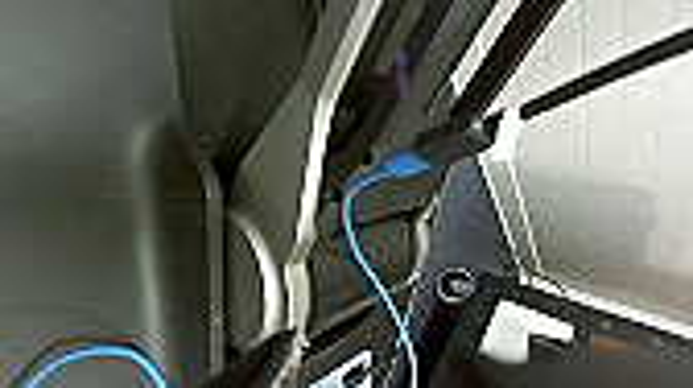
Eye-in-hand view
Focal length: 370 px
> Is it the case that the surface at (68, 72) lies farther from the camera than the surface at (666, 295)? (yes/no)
No
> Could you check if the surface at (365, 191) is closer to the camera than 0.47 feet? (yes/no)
No
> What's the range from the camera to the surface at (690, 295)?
Roughly 4.7 feet
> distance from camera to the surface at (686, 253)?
Roughly 4.0 feet
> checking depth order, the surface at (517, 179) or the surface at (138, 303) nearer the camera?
The surface at (138, 303)
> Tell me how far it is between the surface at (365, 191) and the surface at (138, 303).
Roughly 0.6 feet
